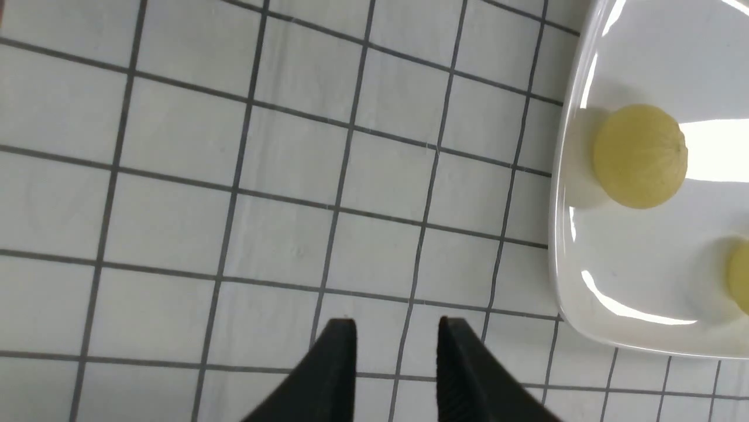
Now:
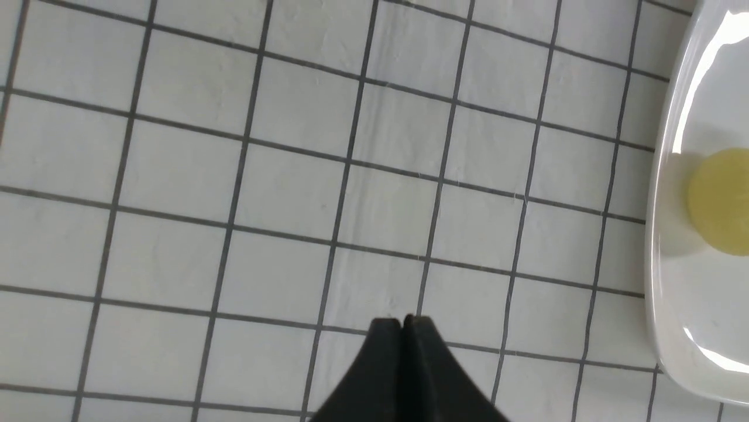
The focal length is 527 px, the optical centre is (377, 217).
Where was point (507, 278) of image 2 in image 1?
[417, 228]
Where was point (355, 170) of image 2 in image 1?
[258, 111]
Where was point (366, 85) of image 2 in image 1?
[269, 19]
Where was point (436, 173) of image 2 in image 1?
[346, 119]
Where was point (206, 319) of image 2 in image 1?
[90, 268]
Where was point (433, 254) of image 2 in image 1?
[342, 204]
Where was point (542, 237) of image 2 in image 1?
[452, 187]
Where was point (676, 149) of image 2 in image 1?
[584, 104]
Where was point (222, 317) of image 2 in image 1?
[109, 267]
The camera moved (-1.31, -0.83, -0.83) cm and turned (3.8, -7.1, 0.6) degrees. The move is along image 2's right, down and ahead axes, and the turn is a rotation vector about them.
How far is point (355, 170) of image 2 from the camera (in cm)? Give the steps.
Match in image 1: (258, 111)
Lens distortion: small
With the camera's turn undone = (258, 111) rotated by (-3.8, 7.1, -0.6) degrees = (325, 150)
Shift in x = 325 - 355 = -30 px
Pixels from centre = 325 - 377 = -52 px
Depth = (focal length · move right - pixels from centre · move ahead) / shift = (527 · (-1.31) - (-52) · (-0.83)) / (-30) = (-690.37 - 43.16) / (-30) = -733.53 / (-30) = 24.5 cm
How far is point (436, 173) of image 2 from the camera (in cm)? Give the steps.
Match in image 1: (346, 119)
Lens distortion: small
With the camera's turn undone = (346, 119) rotated by (-3.8, 7.1, -0.6) degrees = (411, 155)
Shift in x = 411 - 436 = -25 px
Pixels from centre = 411 - 377 = 34 px
Depth = (focal length · move right - pixels from centre · move ahead) / shift = (527 · (-1.31) - 34 · (-0.83)) / (-25) = (-690.37 - (-28.22)) / (-25) = -662.15 / (-25) = 26.5 cm
